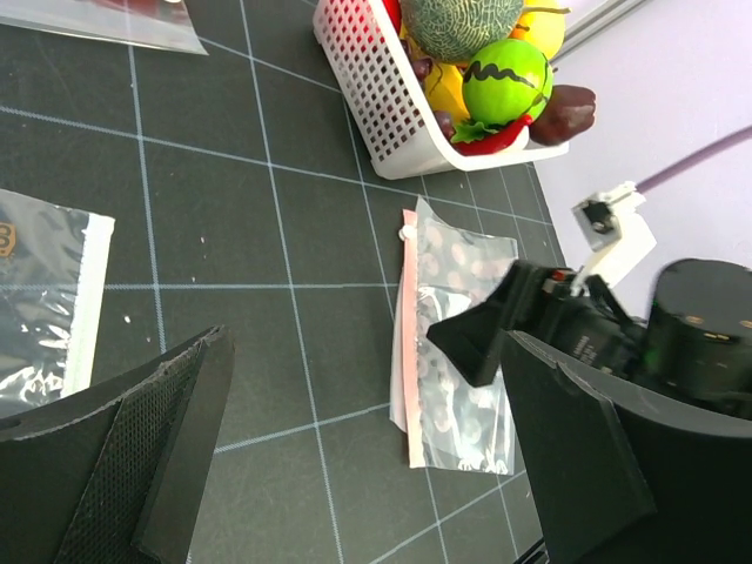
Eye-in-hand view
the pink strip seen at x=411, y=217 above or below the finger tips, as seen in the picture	above
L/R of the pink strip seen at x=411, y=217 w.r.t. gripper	right
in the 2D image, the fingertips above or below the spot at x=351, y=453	above
